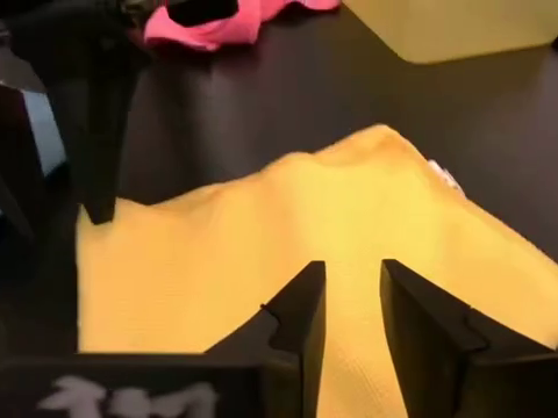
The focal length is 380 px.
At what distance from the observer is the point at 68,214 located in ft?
0.722

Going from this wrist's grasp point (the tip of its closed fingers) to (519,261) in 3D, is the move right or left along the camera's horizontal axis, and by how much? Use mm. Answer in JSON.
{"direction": "right", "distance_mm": 90}

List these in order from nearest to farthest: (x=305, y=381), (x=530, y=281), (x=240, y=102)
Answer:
(x=305, y=381) → (x=530, y=281) → (x=240, y=102)

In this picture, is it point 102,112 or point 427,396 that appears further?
point 102,112

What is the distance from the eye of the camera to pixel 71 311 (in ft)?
0.592

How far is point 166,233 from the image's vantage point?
200 mm

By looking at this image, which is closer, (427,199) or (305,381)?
(305,381)

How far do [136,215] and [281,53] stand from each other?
0.204 metres

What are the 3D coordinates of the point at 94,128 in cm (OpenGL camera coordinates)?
(-7.2, 3.2, -15.6)

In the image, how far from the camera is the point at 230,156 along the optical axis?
246 mm

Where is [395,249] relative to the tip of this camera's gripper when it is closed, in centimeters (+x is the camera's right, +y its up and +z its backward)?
(3.6, -0.1, -7.2)

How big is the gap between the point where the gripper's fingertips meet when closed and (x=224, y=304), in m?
0.085

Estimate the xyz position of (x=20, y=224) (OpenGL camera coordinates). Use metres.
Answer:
(-0.104, -0.006, -0.162)

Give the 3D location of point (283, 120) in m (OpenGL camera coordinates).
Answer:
(0.004, 0.063, -0.270)

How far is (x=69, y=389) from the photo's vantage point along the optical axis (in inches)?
1.48

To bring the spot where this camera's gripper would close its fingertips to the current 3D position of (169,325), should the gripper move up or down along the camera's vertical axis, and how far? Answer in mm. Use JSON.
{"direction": "down", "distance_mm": 32}

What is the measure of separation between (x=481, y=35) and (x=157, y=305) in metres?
0.328

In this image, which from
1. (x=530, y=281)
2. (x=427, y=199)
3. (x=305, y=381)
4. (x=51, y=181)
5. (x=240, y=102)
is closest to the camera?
(x=305, y=381)

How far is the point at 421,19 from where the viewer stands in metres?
0.285

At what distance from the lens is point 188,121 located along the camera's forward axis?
0.893ft

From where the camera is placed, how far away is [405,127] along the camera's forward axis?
0.854ft

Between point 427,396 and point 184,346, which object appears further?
point 184,346

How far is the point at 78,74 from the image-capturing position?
14.6 cm

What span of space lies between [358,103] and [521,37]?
18.1 cm

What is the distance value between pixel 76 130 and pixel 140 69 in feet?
0.146

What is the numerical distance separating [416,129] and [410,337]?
21.1 cm

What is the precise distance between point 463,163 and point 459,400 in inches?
8.18
